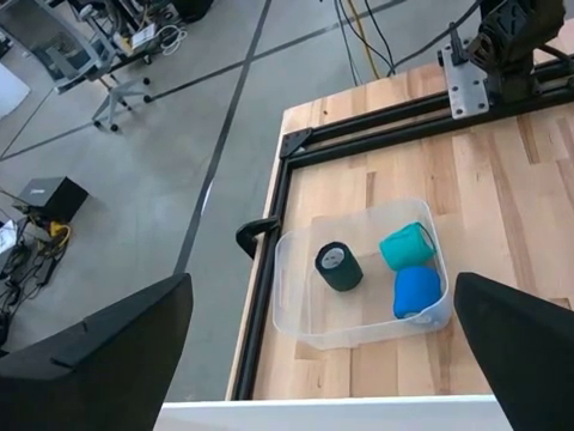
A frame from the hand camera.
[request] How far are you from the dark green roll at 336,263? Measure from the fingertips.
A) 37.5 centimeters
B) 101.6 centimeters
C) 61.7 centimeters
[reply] A
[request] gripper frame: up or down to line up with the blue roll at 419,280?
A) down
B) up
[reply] A
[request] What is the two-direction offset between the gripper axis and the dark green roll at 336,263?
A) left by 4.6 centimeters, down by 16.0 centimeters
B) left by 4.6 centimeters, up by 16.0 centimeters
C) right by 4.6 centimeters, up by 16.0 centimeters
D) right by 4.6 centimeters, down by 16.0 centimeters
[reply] D
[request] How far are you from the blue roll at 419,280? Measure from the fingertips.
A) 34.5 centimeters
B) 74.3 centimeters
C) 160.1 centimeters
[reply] A
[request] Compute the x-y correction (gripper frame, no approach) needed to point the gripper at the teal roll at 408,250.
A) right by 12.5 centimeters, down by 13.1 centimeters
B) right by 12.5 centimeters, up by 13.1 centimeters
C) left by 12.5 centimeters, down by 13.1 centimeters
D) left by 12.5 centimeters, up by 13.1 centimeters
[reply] A
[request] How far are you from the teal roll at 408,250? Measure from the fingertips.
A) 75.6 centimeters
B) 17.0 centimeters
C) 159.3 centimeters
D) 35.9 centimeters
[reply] D
